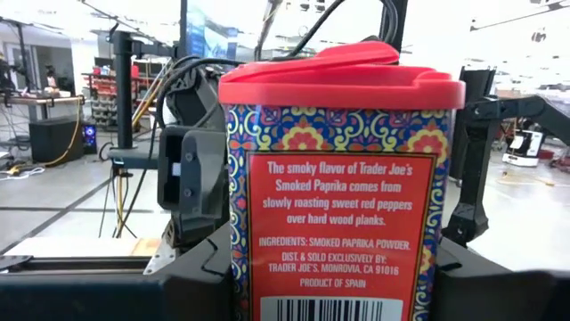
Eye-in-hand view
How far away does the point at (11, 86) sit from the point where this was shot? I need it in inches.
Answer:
155.1 in
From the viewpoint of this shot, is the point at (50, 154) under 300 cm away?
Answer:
no
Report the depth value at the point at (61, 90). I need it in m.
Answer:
4.510 m
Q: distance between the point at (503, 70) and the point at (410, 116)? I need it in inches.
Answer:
218.1 in
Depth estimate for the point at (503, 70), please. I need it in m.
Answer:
4.317 m
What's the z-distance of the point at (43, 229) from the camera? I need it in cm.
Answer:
242.2 cm
